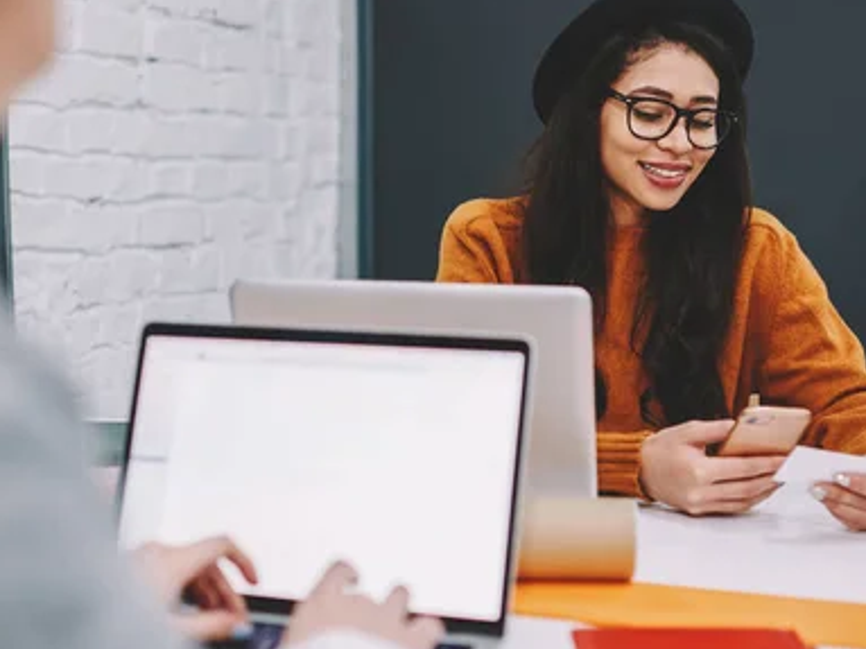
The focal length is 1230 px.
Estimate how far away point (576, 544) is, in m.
1.09
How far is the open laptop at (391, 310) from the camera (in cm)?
114.8
